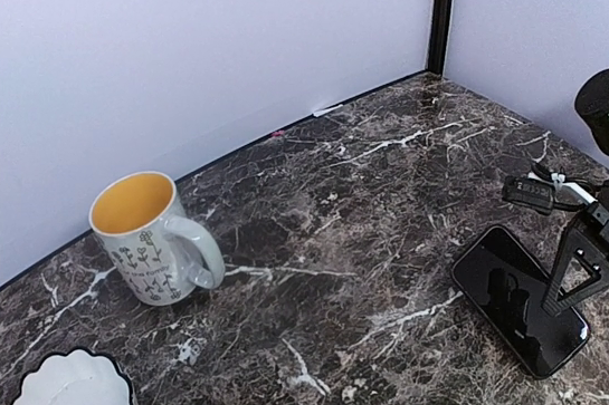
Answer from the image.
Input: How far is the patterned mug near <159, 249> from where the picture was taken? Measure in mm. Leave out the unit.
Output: 331
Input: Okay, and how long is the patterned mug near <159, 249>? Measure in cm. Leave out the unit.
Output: 13.6
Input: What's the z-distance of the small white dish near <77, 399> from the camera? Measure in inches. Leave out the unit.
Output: 12.7
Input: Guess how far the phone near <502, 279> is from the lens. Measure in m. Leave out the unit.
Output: 0.358
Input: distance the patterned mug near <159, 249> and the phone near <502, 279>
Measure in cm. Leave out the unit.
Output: 34.4
